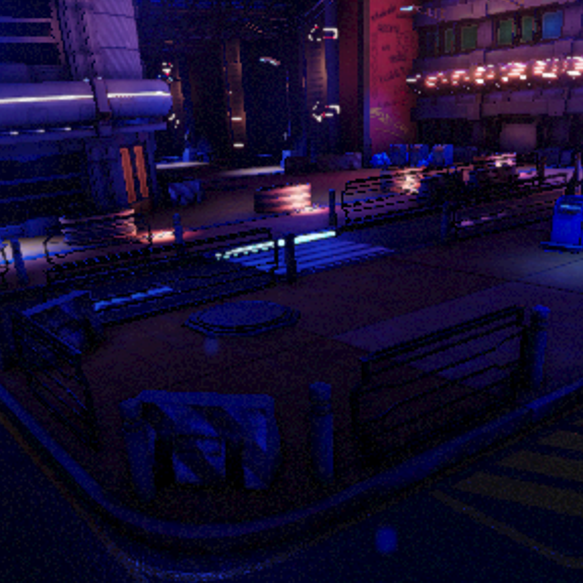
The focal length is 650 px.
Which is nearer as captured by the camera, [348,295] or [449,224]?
[348,295]

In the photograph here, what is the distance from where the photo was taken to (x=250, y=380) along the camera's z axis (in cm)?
938

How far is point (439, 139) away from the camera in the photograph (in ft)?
135

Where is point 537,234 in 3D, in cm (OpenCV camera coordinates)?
(665, -133, 1838)

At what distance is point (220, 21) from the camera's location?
41024mm

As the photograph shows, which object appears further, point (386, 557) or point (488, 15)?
point (488, 15)

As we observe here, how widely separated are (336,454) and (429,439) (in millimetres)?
1108

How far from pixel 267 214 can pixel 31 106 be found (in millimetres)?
8427

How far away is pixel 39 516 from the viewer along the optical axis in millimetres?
6524

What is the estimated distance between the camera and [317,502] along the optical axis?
6.16 metres

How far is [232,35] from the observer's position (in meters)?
41.2

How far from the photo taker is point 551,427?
7.84m

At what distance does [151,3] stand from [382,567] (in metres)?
36.9

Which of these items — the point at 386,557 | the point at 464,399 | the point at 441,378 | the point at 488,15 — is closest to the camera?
the point at 386,557

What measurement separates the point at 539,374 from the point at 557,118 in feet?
96.8

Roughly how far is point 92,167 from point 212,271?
9405 mm

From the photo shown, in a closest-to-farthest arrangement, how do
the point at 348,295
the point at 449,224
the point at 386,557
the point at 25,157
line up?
the point at 386,557 < the point at 348,295 < the point at 449,224 < the point at 25,157

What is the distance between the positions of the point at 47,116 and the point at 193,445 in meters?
18.8

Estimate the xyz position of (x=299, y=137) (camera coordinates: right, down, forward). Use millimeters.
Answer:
(487, -9227, 44506)

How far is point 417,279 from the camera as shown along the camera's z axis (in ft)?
47.6

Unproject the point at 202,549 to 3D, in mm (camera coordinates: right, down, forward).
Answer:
(-842, 2426, 5718)

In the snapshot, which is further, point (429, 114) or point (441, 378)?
point (429, 114)

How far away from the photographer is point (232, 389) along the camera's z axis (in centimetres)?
913
